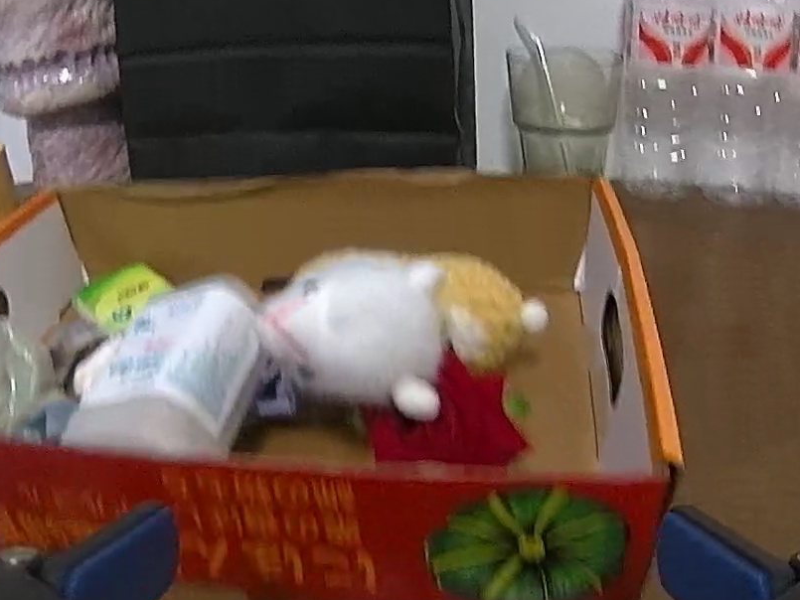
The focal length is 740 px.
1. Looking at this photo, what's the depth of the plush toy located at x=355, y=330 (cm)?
23.6 centimeters
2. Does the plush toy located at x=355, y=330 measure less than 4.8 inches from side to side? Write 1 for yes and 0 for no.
1
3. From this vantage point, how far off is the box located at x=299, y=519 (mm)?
212 millimeters
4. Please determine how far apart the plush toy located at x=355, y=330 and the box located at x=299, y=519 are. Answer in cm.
6.2 centimeters
